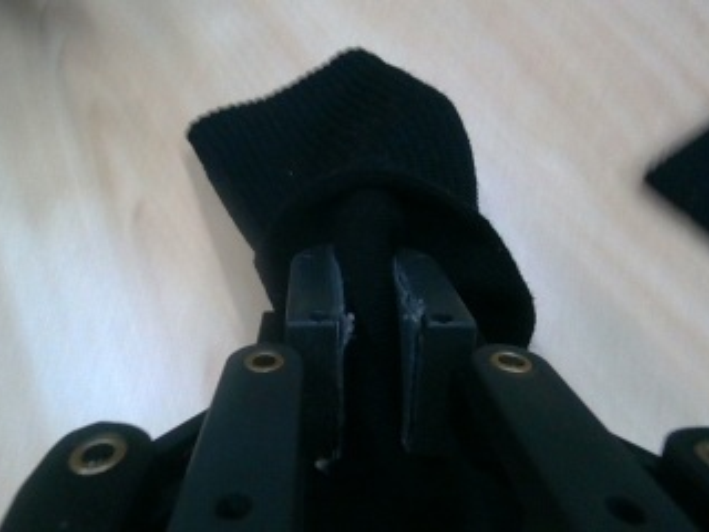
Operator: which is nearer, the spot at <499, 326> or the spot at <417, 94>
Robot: the spot at <499, 326>
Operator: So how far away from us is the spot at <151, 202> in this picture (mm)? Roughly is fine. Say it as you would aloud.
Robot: one hundred fifty-six millimetres
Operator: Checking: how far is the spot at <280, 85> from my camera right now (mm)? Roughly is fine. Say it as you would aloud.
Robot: one hundred eighty millimetres
